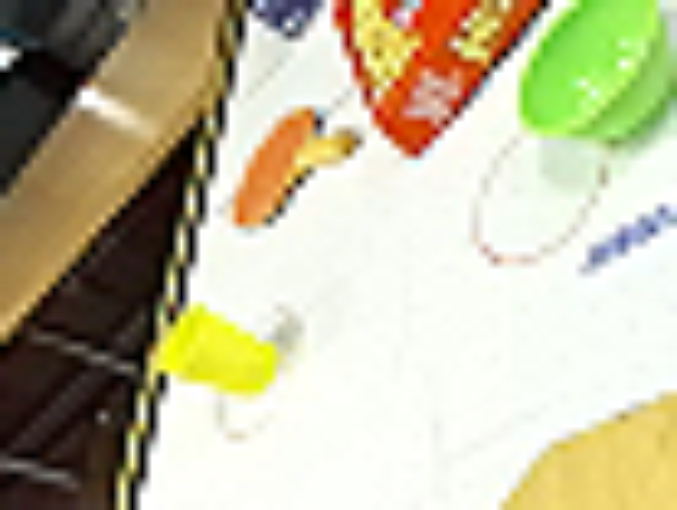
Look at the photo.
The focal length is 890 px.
<question>How far back from the lens is the yellow bowl at 220,357?</question>
<answer>~0.78 meters</answer>
<question>Any idea how far the orange bowl at 289,161 is from the yellow bowl at 220,357?</question>
<answer>~0.28 meters</answer>
<question>am i right that the green bowl at 603,63 is further from camera than the orange bowl at 289,161
(yes/no)</question>
<answer>No</answer>
